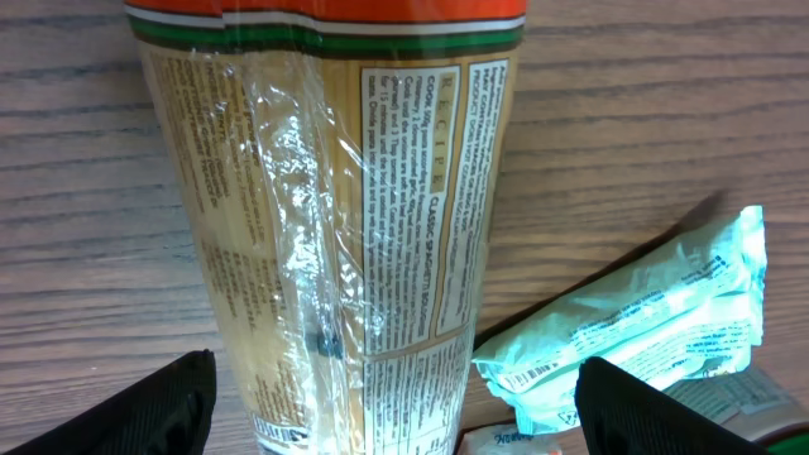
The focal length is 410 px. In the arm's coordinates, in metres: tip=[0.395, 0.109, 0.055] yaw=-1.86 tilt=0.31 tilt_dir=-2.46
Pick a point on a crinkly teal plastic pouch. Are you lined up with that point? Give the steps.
Crinkly teal plastic pouch: pixel (666, 316)
Where the gripper would land: (358, 236)
Gap right in the image: about 0.120 m
Gap up in the image: about -0.043 m
Image right, in the arm's axes = (cos(yaw), sin(yaw)) = (cos(-1.86), sin(-1.86)) = (-0.285, -0.958)
Image up, in the arm's axes = (-sin(yaw), cos(yaw)) = (0.958, -0.285)
Move = gap right * image right + gap up * image up = 0.120 * (-0.285, -0.958) + (-0.043) * (0.958, -0.285) = (-0.075, -0.103) m
Goal = tip + move = (0.395, 0.109) + (-0.075, -0.103) = (0.320, 0.006) m
Length of the move = sqrt((-0.075)^2 + (-0.103)^2) = 0.127 m
Lined up (within 0.02 m)? 0.127 >= 0.02, so no
